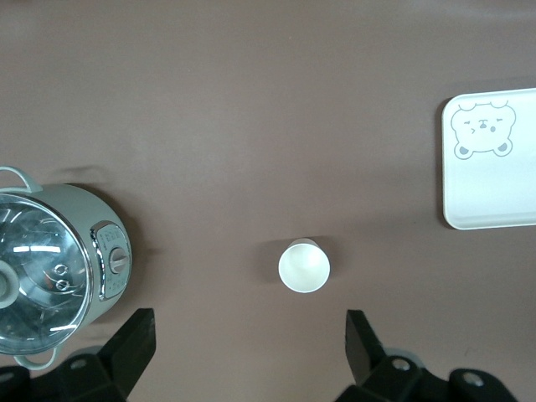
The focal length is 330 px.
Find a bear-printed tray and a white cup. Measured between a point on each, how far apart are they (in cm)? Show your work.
Bear-printed tray: at (488, 127), depth ~ 52.7 cm
White cup: at (304, 264), depth ~ 51.3 cm
Offset in the image plane ~ 37.5 cm
Depth offset = 52.7 - 51.3 = 1.4 cm
Straight-line distance = sqrt(offset in the image plane**2 + depth offset**2) = sqrt(37.5**2 + 1.4**2) = 37.5 cm
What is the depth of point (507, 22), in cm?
51.0
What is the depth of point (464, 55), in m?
0.519
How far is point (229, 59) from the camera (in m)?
0.538
